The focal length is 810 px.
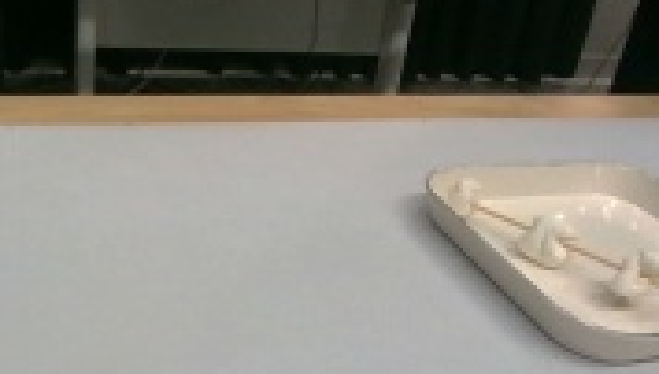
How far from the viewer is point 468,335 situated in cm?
33.4

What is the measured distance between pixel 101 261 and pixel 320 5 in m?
1.753

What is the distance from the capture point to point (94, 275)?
1.067 feet

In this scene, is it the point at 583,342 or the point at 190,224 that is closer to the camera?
the point at 583,342

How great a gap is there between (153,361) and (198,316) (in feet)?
0.107

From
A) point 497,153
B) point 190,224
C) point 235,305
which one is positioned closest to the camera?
point 235,305

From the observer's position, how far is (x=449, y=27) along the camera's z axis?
248.3 centimetres

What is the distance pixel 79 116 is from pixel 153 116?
5.0 centimetres

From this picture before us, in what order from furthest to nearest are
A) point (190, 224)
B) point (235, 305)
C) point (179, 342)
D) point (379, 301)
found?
point (190, 224), point (379, 301), point (235, 305), point (179, 342)

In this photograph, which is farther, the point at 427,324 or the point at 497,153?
the point at 497,153

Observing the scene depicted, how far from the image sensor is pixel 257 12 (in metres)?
1.972

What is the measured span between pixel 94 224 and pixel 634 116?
43.8 cm

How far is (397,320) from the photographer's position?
0.334m

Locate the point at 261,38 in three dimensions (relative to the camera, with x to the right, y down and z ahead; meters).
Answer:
(-0.173, -0.363, 2.009)

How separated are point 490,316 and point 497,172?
12.0 cm

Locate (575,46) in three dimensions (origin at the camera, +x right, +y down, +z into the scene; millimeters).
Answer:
(774, -442, 2677)

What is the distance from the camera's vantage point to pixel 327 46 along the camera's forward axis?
206.8 centimetres

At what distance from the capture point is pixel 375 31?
2.073m

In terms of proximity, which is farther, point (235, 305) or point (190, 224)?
point (190, 224)

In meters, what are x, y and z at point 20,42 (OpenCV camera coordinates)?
(-0.726, -0.339, 1.852)

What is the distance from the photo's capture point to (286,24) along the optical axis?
2021 millimetres

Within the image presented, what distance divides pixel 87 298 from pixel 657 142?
17.08 inches

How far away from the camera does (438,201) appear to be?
40.0cm
